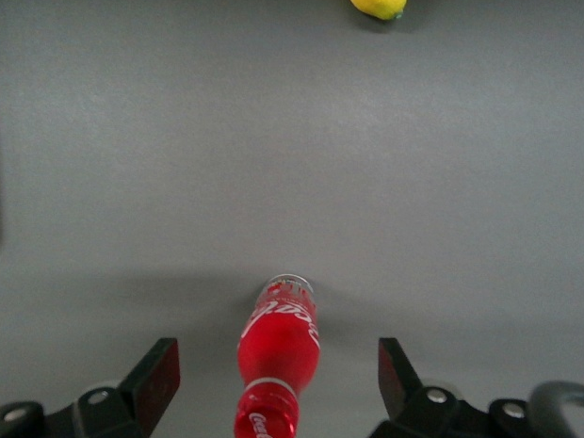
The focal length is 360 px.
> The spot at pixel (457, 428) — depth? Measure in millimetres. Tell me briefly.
The spot at pixel (457, 428) appears at a camera distance of 87 mm.
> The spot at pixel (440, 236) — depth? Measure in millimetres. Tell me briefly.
The spot at pixel (440, 236) appears at a camera distance of 325 mm.
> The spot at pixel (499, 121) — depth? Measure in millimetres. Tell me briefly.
The spot at pixel (499, 121) appears at a camera distance of 316 mm.
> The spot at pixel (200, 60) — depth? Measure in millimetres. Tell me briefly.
The spot at pixel (200, 60) appears at a camera distance of 319 mm.
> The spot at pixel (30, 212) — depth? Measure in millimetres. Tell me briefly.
The spot at pixel (30, 212) appears at a camera distance of 333 mm.
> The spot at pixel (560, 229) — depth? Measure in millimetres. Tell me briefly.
The spot at pixel (560, 229) appears at a camera distance of 322 mm.
